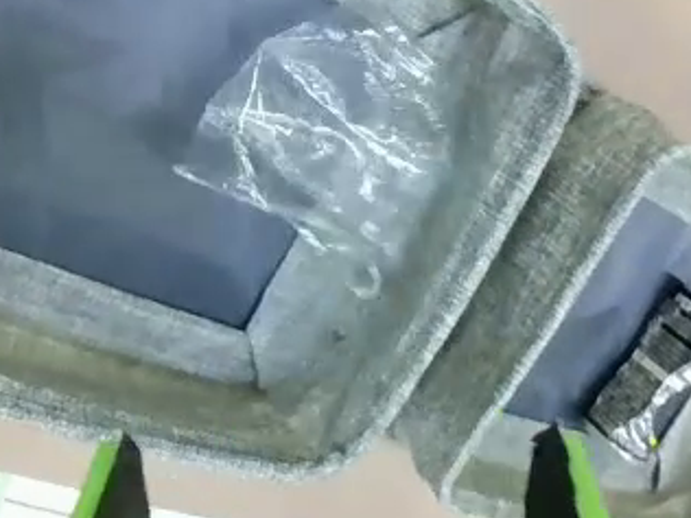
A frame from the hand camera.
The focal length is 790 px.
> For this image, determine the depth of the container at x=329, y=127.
355 mm.
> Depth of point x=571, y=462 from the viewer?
129 mm.
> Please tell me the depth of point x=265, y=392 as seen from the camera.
389 mm.
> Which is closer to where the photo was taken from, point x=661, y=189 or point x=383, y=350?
Point x=383, y=350.
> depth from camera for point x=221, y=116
337 mm.
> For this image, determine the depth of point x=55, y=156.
319 mm.
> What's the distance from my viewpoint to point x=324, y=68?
343 mm.
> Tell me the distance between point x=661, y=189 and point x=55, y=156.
332 mm.
